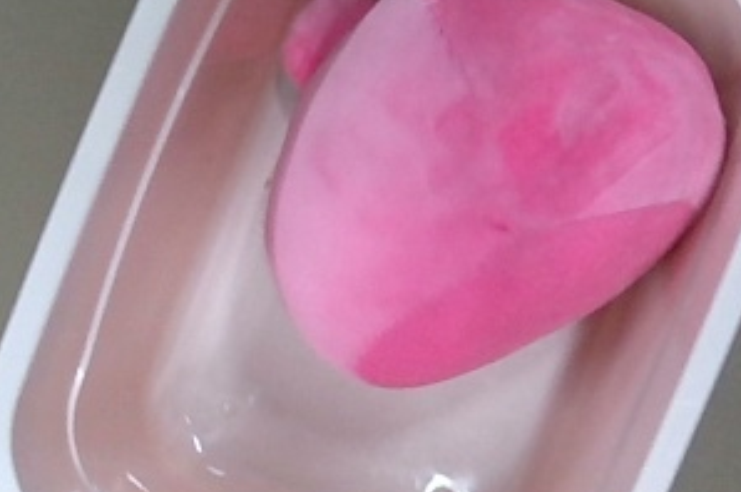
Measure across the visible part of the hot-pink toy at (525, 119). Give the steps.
Actual span: about 17.7 cm
Opposite edges: (268, 234), (689, 47)
Span in the image = sqrt((689 - 268)^2 + (234 - 47)^2) = 461 px
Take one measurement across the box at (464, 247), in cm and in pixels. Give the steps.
Actual span: about 23.2 cm
Opposite edges: (100, 98), (723, 354)
Span in the image = sqrt((723 - 100)^2 + (354 - 98)^2) = 674 px
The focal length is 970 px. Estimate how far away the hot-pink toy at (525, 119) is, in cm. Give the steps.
Distance = focal length * actual span / span in the image = 970 * 17.7 / 461 = 37.2 cm
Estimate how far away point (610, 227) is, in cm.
35.8
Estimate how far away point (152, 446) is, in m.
0.444
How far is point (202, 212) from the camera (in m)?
0.433
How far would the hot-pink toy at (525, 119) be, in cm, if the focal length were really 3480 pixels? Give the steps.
Distance = focal length * actual span / span in the image = 3480 * 17.7 / 461 = 133.6 cm
